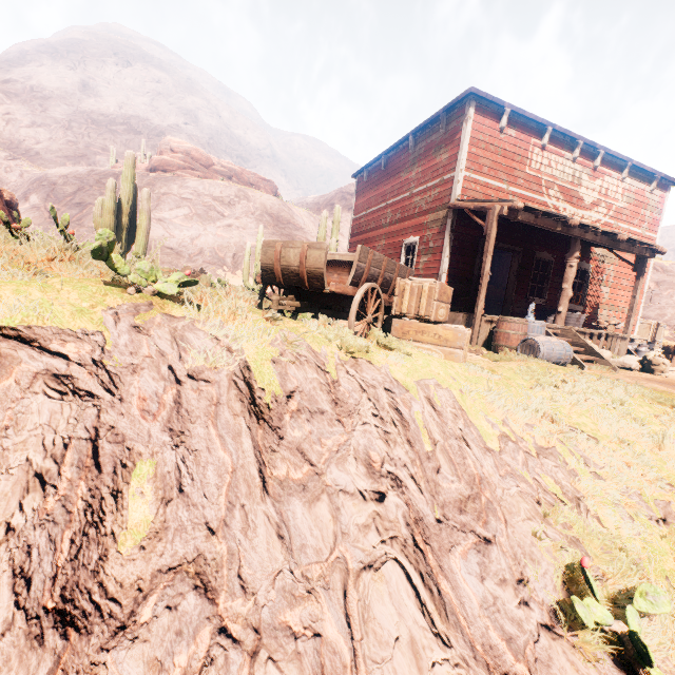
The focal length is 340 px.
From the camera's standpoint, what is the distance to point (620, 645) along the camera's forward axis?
79.7 inches

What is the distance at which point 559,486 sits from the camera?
3.04m

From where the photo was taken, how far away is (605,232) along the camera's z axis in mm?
9594

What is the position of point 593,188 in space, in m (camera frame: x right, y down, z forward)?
(9.00, -5.25, 11.88)

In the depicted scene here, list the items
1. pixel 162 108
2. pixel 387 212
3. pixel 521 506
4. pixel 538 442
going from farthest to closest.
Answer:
1. pixel 162 108
2. pixel 387 212
3. pixel 538 442
4. pixel 521 506

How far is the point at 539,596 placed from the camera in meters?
2.19

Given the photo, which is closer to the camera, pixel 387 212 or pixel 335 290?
pixel 335 290

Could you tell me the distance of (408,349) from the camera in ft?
13.2

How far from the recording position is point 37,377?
1.39 metres

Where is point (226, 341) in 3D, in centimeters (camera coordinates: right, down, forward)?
(-73, 2, 221)

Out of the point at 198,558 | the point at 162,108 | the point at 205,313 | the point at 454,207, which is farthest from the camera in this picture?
the point at 162,108

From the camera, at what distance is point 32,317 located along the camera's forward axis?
4.87 feet

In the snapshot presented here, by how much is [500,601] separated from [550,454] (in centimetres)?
172

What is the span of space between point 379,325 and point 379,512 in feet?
13.0

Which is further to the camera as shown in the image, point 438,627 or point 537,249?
point 537,249

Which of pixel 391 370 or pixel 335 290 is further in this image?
pixel 335 290

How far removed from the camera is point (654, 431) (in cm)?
430

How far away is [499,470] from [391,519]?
1.37 meters

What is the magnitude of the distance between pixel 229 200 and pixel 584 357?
37678mm

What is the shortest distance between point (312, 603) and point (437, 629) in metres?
0.78

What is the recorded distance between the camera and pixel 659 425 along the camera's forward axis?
451 centimetres

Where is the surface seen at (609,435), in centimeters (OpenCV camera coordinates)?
(316, 114, 393)

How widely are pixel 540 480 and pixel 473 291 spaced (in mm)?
8359
